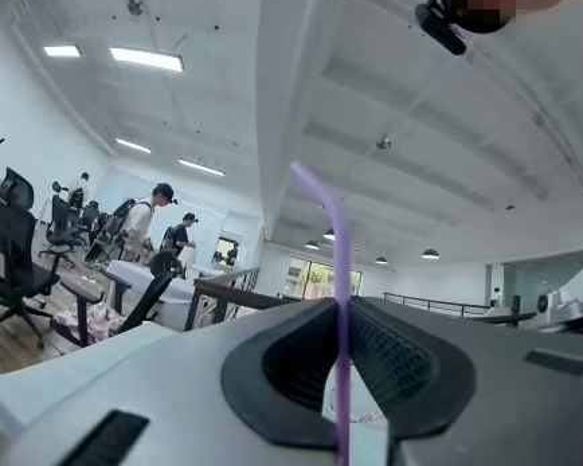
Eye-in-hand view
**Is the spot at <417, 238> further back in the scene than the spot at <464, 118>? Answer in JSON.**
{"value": true}

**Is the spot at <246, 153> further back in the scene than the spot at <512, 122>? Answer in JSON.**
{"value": true}

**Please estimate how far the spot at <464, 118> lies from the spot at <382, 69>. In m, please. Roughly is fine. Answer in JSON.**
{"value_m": 1.5}

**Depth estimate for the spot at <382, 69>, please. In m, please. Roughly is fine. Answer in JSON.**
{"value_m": 1.8}

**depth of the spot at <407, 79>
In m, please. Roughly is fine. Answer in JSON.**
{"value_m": 1.8}

